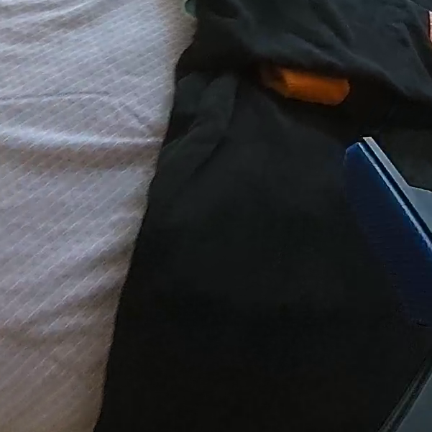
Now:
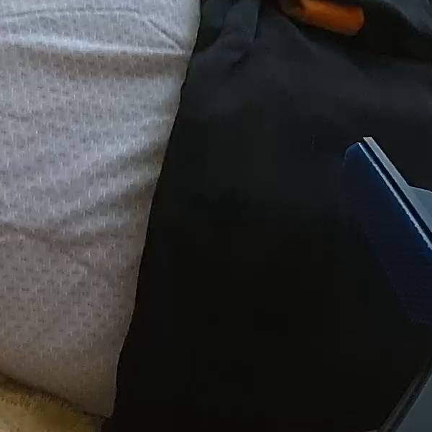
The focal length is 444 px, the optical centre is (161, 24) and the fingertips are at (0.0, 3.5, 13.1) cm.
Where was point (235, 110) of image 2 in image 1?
[206, 210]
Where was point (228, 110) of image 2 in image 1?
[198, 211]
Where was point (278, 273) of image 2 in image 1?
[246, 366]
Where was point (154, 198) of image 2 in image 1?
[122, 297]
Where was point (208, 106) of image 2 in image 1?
[177, 208]
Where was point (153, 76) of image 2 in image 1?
[122, 167]
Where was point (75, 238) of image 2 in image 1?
[44, 336]
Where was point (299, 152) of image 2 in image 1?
[272, 247]
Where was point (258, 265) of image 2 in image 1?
[225, 361]
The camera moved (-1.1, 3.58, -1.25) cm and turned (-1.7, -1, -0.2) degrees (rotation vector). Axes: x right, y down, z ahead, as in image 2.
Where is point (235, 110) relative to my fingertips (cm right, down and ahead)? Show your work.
Match in image 1: (206, 210)
Lens distortion: too large to triangulate
Estimated depth ≈ 18.6 cm
Right of the camera = (x - centre x) · depth / focal length = (235 - 161) · 18.6 / 444 = 3.1 cm
Down from the camera = (y - centre y) · depth / focal length = (110 - 24) · 18.6 / 444 = 3.6 cm
Offset = (right, down, depth) - fingertips = (3.1, 3.6, 18.6) - (0.0, 3.5, 13.1) = (3.1, 0.1, 5.5) cm
If I closed now, would that point be between the fingertips? no
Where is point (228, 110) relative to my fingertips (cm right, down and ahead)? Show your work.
Match in image 1: (198, 211)
Lens distortion: too large to triangulate
Estimated depth ≈ 18.5 cm
Right of the camera = (x - centre x) · depth / focal length = (228 - 161) · 18.5 / 444 = 2.8 cm
Down from the camera = (y - centre y) · depth / focal length = (110 - 24) · 18.5 / 444 = 3.6 cm
Offset = (right, down, depth) - fingertips = (2.8, 3.6, 18.5) - (0.0, 3.5, 13.1) = (2.8, 0.1, 5.4) cm
If I closed now, would that point be between the fingertips? no
